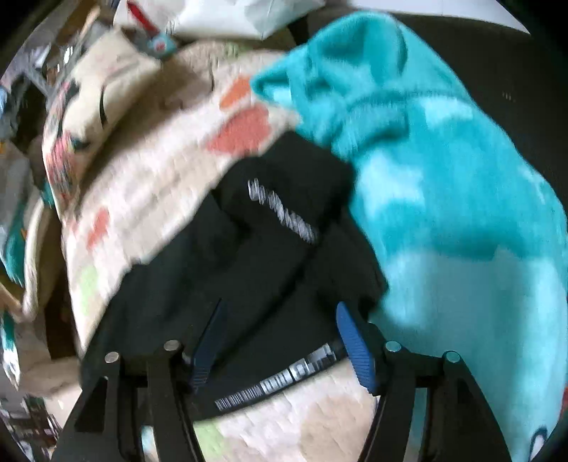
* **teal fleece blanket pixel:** (444,195)
